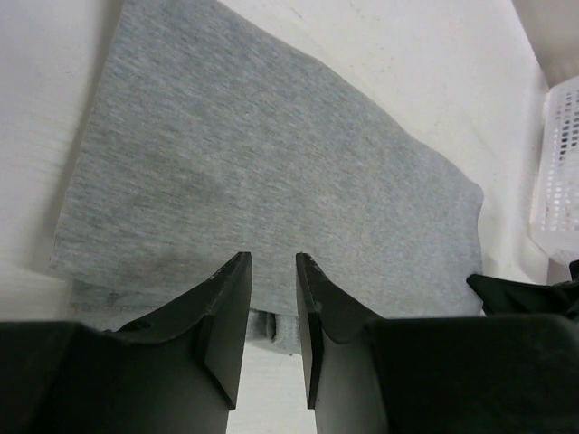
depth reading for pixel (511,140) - 50 cm
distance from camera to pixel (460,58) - 38 cm
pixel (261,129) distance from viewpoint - 20 cm
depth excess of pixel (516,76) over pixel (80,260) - 36 cm
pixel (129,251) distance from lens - 16 cm
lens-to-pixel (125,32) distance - 15 cm
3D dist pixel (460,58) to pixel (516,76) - 19 cm
